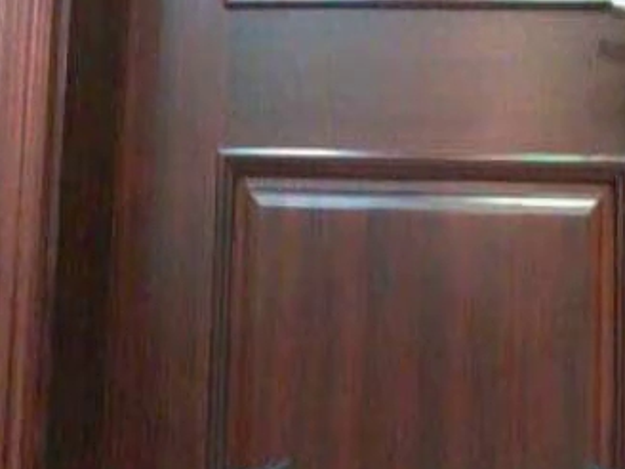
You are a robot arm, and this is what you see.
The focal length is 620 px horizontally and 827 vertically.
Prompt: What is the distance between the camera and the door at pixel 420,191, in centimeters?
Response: Roughly 63.8 centimeters from the viewpoint.

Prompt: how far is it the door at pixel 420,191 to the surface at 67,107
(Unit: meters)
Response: That's roughly 0.346 meters.

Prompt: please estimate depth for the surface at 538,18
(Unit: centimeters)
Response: Close to 62.9 centimeters.

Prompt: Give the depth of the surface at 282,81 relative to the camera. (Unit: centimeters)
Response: Around 68.2 centimeters.

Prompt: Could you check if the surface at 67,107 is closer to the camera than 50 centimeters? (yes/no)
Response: no

